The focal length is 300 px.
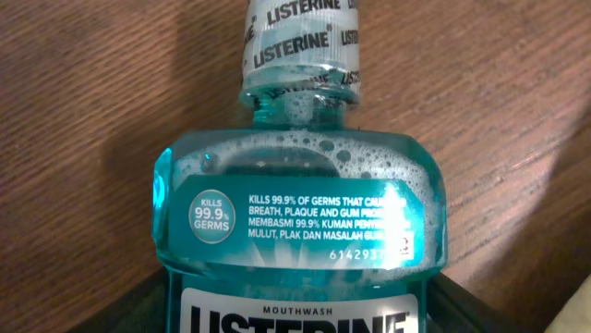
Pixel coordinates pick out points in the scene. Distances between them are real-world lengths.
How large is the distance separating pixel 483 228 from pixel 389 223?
61 millimetres

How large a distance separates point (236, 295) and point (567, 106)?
0.408ft

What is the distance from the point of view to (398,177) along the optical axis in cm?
6.4

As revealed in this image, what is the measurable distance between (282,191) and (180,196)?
23mm

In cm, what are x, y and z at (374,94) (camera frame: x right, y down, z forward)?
(2.8, -2.5, 10.6)

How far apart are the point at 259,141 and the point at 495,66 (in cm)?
9.3

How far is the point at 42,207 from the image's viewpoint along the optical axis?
0.353 feet

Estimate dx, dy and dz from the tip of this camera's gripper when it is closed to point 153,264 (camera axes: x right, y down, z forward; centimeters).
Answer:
(-4.9, 0.1, 1.0)

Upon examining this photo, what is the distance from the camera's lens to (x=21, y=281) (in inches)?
4.19

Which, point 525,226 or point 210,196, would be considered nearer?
point 210,196

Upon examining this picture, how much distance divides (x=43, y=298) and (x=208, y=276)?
0.085 m

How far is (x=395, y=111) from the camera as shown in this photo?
10.5cm

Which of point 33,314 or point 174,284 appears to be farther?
point 33,314

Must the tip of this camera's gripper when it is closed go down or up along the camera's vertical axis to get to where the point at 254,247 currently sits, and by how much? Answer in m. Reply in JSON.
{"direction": "up", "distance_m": 0.017}

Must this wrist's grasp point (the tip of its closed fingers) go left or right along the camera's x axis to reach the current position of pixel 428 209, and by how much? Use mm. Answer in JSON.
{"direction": "right", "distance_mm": 30}

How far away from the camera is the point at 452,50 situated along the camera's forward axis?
4.17 inches

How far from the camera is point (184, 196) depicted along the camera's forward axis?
0.067 meters

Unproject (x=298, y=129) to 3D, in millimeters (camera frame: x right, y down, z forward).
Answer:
(1, -8, 68)

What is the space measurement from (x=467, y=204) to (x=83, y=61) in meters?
0.147

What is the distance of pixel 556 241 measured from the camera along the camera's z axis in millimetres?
102

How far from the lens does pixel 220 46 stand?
0.108m

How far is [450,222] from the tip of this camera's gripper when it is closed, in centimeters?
5.7

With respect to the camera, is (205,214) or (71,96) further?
(71,96)

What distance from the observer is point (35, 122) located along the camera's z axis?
0.109 meters

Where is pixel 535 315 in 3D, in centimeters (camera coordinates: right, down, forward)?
(8.1, 5.0, 10.1)
